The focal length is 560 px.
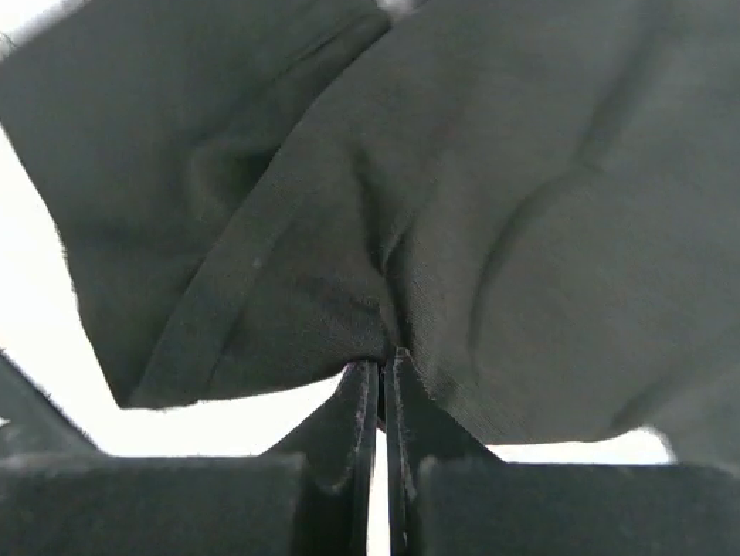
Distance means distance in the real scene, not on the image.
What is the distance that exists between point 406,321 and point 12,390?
0.479 ft

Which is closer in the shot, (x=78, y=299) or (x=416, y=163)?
(x=416, y=163)

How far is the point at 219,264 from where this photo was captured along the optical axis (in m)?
0.170

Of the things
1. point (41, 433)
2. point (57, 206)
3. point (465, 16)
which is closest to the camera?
point (465, 16)

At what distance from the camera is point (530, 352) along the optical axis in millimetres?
182

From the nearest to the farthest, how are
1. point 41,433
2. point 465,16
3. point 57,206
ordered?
point 465,16 < point 57,206 < point 41,433

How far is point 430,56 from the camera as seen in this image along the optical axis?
0.155 metres

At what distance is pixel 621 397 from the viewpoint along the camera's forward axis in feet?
0.627

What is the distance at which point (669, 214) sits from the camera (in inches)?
6.88

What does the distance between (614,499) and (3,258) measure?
0.207m

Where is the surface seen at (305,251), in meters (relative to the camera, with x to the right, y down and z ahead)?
(-0.019, -0.008, 0.164)

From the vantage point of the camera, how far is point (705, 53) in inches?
6.27

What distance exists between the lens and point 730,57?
0.161m

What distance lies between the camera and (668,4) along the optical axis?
0.153 meters

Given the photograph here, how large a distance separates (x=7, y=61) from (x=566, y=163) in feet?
0.552

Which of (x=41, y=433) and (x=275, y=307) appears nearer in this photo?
(x=275, y=307)

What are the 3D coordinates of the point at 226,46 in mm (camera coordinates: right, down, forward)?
(-40, -65, 159)

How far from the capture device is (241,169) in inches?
6.58

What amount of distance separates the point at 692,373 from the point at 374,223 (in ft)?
0.416

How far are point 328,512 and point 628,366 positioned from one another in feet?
0.565

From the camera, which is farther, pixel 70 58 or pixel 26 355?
pixel 26 355

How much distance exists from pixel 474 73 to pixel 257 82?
0.062 meters

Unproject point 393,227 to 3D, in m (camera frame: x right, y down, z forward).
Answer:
(0.007, -0.015, 0.163)
